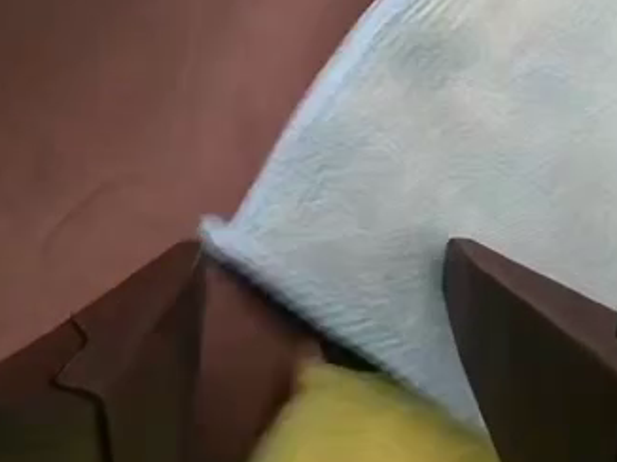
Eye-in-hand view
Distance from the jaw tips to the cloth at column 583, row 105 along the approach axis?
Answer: 3.5 centimetres.
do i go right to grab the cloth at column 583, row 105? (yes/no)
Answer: Yes.
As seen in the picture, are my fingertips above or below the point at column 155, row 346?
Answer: Above.
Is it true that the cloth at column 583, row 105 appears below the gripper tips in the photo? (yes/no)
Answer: No.
